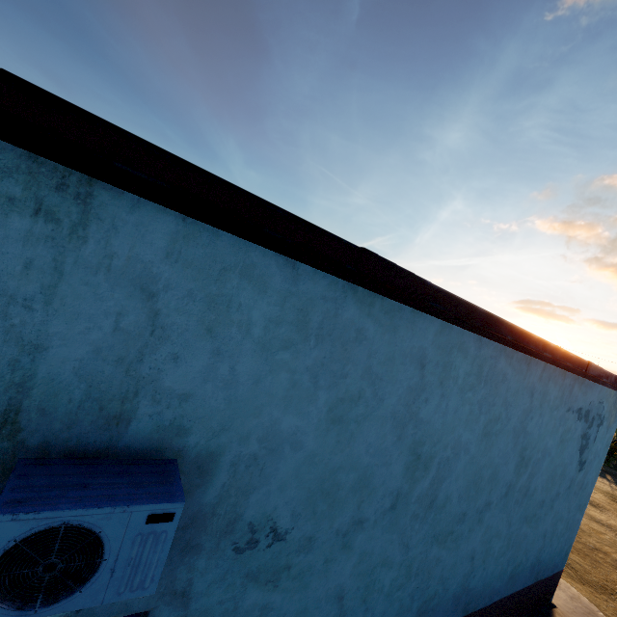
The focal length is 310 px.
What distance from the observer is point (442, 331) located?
311cm

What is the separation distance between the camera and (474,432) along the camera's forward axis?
12.4 ft

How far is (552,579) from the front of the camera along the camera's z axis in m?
6.49

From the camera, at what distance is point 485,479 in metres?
4.16

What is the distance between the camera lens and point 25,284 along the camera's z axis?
148cm

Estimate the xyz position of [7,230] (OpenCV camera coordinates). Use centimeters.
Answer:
(-138, -36, 142)

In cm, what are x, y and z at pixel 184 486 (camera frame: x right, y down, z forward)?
(-83, 120, 208)

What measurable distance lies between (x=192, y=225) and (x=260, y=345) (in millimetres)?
894

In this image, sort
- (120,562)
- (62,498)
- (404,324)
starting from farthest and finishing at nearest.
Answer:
(404,324) → (120,562) → (62,498)

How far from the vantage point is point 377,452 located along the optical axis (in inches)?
117

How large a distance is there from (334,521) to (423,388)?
1.52 meters

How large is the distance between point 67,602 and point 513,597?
7.37 meters

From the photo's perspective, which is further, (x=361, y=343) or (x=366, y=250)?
(x=361, y=343)

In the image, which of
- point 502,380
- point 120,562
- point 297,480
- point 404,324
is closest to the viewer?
point 120,562

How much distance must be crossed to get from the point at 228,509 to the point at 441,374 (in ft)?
7.67

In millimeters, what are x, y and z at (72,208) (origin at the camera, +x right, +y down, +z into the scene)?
(-1158, -490, 1516)

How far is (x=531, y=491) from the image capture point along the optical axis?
16.5 ft

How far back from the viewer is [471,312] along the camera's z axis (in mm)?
3143

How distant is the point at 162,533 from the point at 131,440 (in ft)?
1.79

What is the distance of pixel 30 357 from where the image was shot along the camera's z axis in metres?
1.54

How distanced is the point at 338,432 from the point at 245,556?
1.19 metres

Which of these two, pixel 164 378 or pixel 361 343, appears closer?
pixel 164 378
